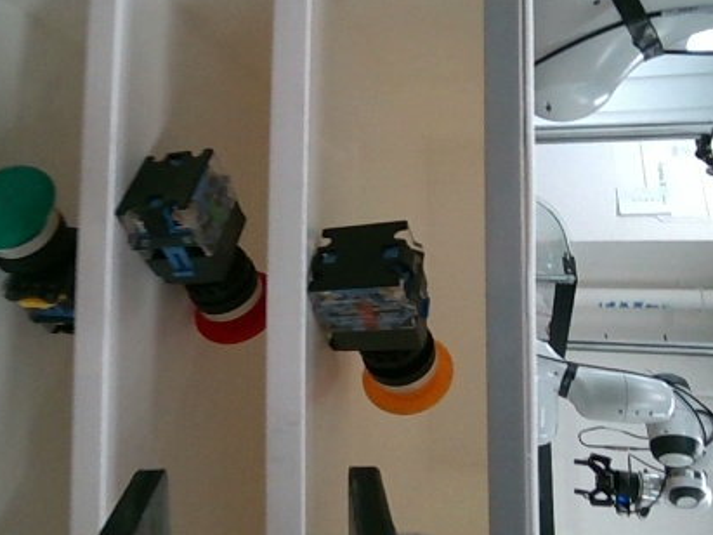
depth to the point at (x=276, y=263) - 0.20 m
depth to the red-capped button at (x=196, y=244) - 0.23 m
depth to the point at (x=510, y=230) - 0.18 m
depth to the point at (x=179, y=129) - 0.26 m
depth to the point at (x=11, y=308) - 0.27 m
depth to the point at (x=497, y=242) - 0.18 m
